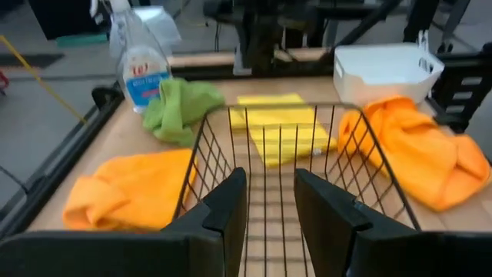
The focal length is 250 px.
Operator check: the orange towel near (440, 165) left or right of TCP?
right
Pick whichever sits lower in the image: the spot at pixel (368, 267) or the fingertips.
the spot at pixel (368, 267)
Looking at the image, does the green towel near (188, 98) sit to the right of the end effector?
no
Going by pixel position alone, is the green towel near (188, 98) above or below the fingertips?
above
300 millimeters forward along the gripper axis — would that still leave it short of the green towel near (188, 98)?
yes
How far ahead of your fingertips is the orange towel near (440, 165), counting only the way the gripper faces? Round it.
~26 centimeters
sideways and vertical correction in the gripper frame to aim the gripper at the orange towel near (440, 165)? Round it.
29 centimeters right and 12 centimeters down
